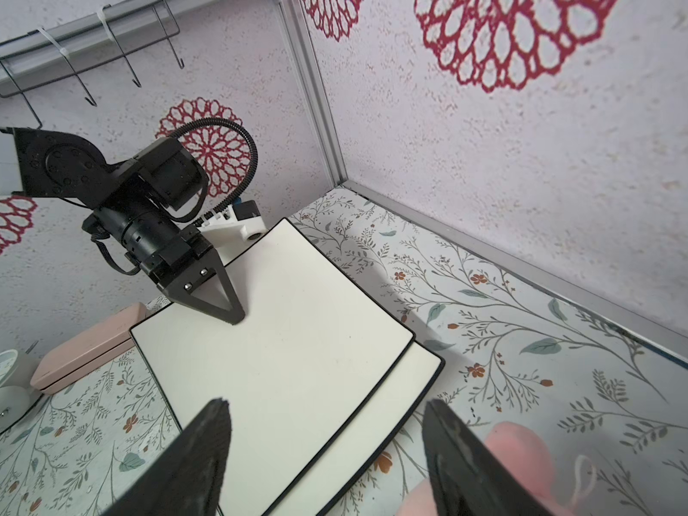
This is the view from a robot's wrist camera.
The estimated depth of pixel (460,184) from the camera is 407 mm.
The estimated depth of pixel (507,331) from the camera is 298 mm.
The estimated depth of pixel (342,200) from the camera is 580 mm.
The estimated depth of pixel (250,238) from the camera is 367 mm.
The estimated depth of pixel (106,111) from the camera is 439 mm.
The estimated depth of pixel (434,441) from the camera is 87 mm.
